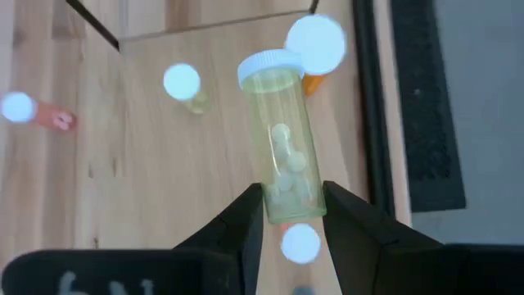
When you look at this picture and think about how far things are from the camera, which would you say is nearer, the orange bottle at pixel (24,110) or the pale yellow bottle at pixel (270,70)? pale yellow bottle
